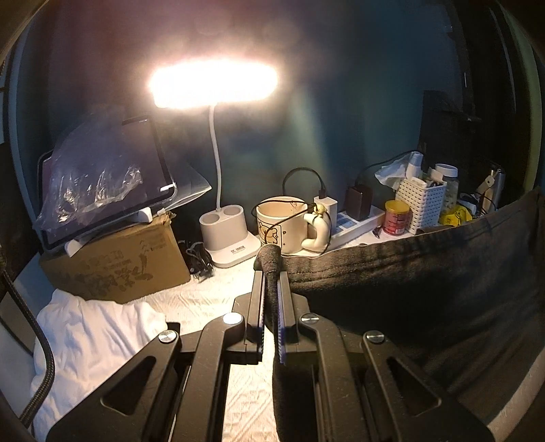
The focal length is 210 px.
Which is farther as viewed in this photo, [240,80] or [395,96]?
[395,96]

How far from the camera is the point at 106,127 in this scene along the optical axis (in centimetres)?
22.4

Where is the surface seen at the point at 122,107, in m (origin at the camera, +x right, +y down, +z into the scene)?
(-0.256, -0.202, 0.249)

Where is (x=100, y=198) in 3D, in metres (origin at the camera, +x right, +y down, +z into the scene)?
(-0.184, -0.029, 0.170)

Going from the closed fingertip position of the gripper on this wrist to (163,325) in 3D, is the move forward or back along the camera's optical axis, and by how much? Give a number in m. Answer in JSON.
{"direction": "forward", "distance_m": 0.100}

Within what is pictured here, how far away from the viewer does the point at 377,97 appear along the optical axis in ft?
0.966

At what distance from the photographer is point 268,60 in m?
0.233

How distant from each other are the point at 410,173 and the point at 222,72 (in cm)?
40.8

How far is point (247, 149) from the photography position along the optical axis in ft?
1.127

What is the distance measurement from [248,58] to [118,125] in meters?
0.229

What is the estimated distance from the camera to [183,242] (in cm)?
38.4

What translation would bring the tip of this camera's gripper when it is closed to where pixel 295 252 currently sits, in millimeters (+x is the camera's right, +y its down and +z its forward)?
(46, 16, 262)

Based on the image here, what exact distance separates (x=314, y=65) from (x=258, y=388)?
43.6 centimetres

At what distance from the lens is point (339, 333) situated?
6.9 centimetres

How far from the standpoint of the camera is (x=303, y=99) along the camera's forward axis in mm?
281

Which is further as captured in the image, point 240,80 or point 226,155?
point 226,155

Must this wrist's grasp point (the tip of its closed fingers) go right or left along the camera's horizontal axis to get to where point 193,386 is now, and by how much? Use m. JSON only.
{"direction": "left", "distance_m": 0.022}

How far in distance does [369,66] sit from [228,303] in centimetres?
45.4

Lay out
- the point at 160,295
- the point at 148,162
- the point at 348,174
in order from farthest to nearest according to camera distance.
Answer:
the point at 348,174 > the point at 160,295 > the point at 148,162

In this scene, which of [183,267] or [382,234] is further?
[382,234]

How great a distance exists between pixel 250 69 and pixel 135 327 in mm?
362

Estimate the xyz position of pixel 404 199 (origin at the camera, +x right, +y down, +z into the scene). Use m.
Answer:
(0.301, -0.058, 0.405)

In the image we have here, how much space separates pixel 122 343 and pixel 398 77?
61.2cm

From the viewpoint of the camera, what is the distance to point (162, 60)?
218mm

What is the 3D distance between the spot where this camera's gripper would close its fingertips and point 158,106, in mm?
210

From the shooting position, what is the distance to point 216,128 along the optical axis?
294 millimetres

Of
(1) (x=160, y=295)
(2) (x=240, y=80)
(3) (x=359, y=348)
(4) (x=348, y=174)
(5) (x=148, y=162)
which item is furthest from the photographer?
(4) (x=348, y=174)
